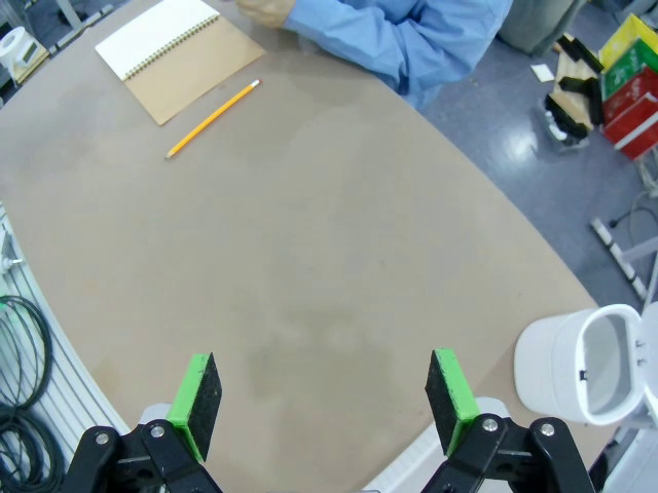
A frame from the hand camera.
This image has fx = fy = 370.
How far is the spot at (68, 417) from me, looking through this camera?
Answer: I'd say 0.51 m.
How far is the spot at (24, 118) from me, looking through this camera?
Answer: I'd say 0.50 m.
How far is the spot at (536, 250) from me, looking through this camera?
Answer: I'd say 0.48 m.
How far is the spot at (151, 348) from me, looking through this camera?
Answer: I'd say 0.43 m.
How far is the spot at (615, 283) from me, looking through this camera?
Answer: I'd say 1.43 m.
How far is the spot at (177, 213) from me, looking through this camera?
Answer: I'd say 0.47 m.
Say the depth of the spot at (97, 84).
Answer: That's 0.51 m.
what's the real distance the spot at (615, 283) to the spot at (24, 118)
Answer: My estimate is 2.21 m.
